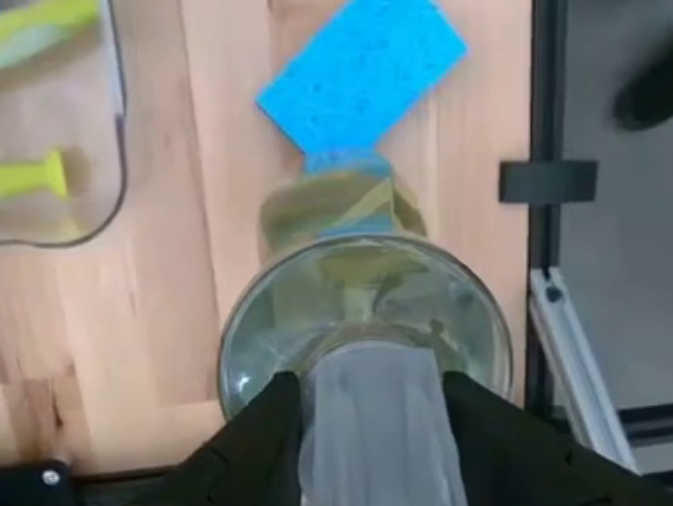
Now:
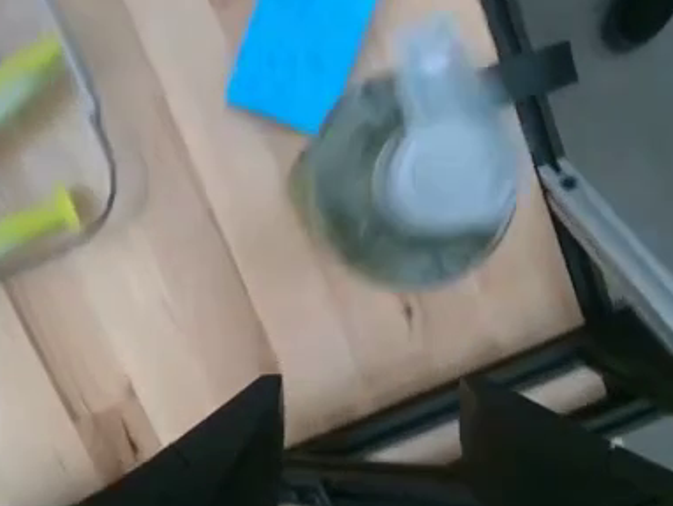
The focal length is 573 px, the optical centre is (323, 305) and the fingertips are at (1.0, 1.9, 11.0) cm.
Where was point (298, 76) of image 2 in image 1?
[334, 117]
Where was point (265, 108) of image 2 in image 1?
[288, 130]
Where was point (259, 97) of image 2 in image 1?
[289, 119]
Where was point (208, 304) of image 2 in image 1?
[174, 306]
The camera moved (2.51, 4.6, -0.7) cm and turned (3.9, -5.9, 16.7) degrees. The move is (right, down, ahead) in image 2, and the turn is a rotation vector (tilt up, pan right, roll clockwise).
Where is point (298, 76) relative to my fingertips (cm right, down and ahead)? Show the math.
Match in image 1: (334, 117)
Lens distortion: small
Without the rotation = (334, 117) rotated by (-3.9, 5.9, -16.7) degrees = (344, 155)
Shift in y = 155 - 76 = 79 px
Pixels from centre = 155 - 305 = -150 px
Depth = (focal length · move down - pixels from centre · move ahead) / shift = (573 · 4.6 - (-150) · (-0.7)) / 79 = (2635.8 - 105) / 79 = 2530.8 / 79 = 32.0 cm
Right of the camera = (x - centre x) · depth / focal length = (298 - 323) · 32.0 / 573 = -1.4 cm
Down from the camera = (y - centre y) · depth / focal length = (76 - 305) · 32.0 / 573 = -12.8 cm
From the fingertips = (right, down, depth) - fingertips = (-1.4, -12.8, 32.0) - (1.0, 1.9, 11.0) = (-2.4, -14.7, 21.0) cm
Is that point where the fingertips would close? no
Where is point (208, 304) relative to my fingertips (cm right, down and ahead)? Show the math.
Match in image 1: (174, 306)
Lens distortion: small
Without the rotation = (174, 306) rotated by (-3.9, 5.9, -16.7) degrees = (246, 378)
Shift in y = 378 - 304 = 74 px
Pixels from centre = 378 - 305 = 73 px
Depth = (focal length · move down - pixels from centre · move ahead) / shift = (573 · 4.6 - 73 · (-0.7)) / 74 = (2635.8 - (-51.1)) / 74 = 2686.9 / 74 = 36.3 cm
Right of the camera = (x - centre x) · depth / focal length = (208 - 323) · 36.3 / 573 = -7.3 cm
Down from the camera = (y - centre y) · depth / focal length = (304 - 305) · 36.3 / 573 = -0.1 cm
From the fingertips = (right, down, depth) - fingertips = (-7.3, -0.1, 36.3) - (1.0, 1.9, 11.0) = (-8.3, -2.0, 25.3) cm
Is that point where the fingertips would close? no
